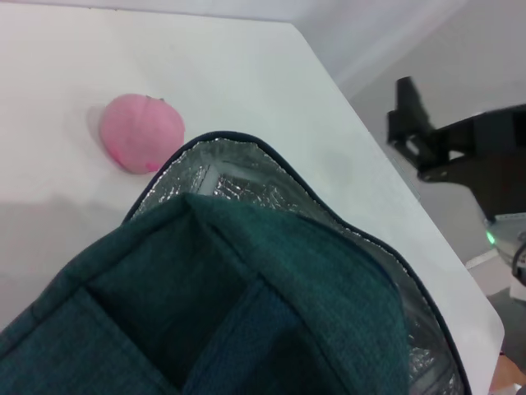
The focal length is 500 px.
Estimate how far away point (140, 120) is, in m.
0.392
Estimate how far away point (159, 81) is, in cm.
49.2
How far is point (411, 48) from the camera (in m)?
1.414
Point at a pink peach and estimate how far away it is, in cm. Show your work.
Pixel: (141, 133)
Edges: (113, 158), (165, 103)
Span in the image = sqrt((165 - 113)^2 + (158 - 103)^2) = 76 px
Physical span ≈ 6.1 cm
Depth = focal length * physical span / span in the image = 500 * 6.1 / 76 = 40.1 cm
